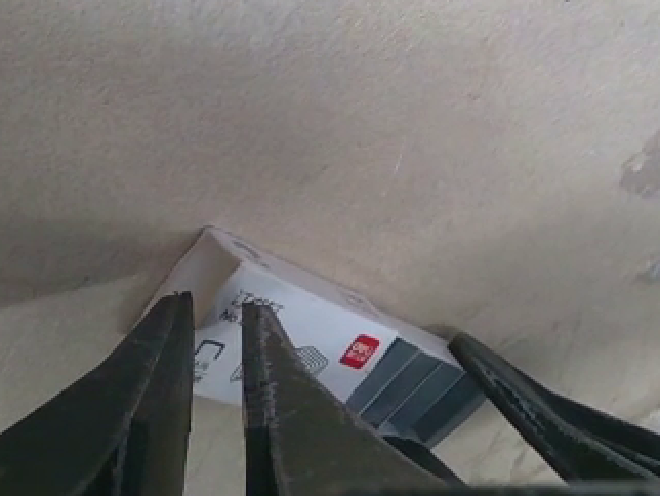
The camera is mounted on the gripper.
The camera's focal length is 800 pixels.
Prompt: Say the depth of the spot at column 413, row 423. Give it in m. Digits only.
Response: 0.214

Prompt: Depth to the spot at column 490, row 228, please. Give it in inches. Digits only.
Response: 8.2

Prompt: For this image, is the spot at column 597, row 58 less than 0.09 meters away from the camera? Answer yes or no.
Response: No

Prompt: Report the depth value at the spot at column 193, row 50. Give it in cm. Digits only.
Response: 13.4

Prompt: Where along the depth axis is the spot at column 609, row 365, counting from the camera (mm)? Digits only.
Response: 299

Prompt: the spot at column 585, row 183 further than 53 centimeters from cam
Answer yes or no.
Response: No

